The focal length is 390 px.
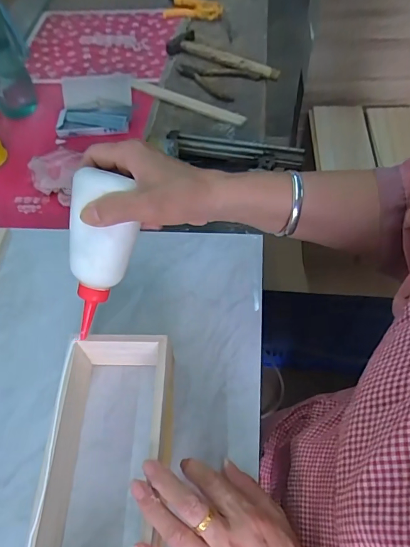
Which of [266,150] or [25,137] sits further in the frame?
[25,137]

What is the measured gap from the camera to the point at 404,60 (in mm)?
825

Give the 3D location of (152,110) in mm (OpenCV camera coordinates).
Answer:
(-95, -285, 751)

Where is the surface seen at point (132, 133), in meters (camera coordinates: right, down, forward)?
(-0.130, -0.243, 0.740)

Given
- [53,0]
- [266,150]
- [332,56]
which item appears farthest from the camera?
[53,0]

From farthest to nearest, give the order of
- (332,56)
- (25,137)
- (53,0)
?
(53,0) > (332,56) > (25,137)

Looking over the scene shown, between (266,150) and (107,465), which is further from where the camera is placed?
(266,150)

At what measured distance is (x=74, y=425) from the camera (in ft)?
1.289

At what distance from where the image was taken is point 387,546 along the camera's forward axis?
0.568 feet

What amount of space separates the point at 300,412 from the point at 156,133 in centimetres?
52.9

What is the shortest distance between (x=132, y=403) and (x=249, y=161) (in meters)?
0.389

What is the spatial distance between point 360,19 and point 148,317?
692 mm

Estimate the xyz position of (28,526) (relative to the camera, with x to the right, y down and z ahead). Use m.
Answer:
(-0.166, 0.237, 0.342)

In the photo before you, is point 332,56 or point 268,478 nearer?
point 268,478

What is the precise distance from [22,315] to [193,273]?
212 mm

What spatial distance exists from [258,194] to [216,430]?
9.17 inches

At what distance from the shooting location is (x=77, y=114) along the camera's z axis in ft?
2.407

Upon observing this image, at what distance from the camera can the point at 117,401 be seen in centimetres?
40.5

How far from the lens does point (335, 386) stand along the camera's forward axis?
124.1 centimetres

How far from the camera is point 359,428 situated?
0.754ft

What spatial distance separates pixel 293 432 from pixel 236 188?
0.923ft

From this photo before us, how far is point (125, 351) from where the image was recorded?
40.7 cm

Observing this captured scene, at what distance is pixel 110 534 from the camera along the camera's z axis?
1.089 feet
